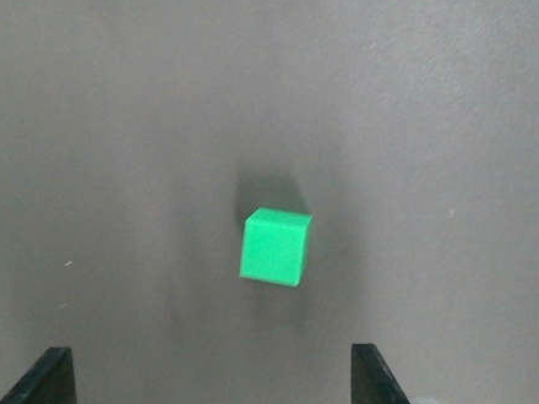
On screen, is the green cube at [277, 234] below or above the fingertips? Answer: above
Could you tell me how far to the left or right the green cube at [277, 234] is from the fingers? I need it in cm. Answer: 3.0cm to the right
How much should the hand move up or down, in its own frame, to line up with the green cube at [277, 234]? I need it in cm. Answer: 3.1cm up
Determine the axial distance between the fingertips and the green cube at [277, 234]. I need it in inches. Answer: roughly 4.5in
